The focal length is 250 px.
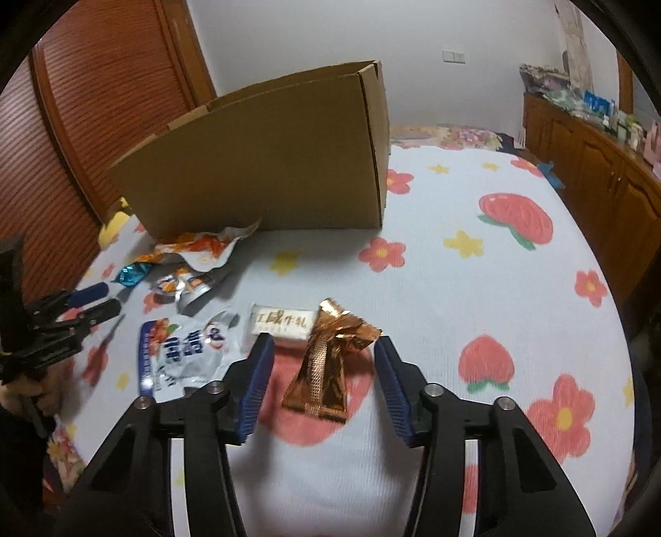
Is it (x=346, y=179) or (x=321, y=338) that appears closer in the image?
(x=321, y=338)

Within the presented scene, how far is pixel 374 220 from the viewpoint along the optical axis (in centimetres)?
19.5

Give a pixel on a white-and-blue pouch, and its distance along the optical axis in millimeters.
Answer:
[181, 351], 141 millimeters

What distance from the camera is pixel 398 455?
0.096 m

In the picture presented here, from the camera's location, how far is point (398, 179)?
0.813 ft

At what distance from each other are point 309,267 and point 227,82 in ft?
7.654

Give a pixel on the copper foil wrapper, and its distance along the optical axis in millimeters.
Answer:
(326, 364), 119 millimeters

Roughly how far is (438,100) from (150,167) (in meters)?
2.033

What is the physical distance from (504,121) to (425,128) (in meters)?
1.096

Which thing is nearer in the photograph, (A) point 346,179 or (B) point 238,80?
(A) point 346,179

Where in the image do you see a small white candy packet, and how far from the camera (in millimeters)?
(281, 324), 144 millimeters

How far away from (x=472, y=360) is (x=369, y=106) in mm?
164

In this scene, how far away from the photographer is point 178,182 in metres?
0.202

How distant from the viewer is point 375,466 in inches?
3.70

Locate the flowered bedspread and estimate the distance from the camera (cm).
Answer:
(474, 298), 14.1 cm

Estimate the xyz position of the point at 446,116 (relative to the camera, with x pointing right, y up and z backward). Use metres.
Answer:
(0.956, 1.226, -1.535)

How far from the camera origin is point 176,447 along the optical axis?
4.41 inches

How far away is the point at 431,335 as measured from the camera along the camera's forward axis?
0.134m

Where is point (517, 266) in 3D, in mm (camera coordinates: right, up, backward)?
(142, 5, -146)

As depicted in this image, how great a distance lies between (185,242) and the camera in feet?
0.766

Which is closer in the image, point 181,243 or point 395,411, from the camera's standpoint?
point 395,411
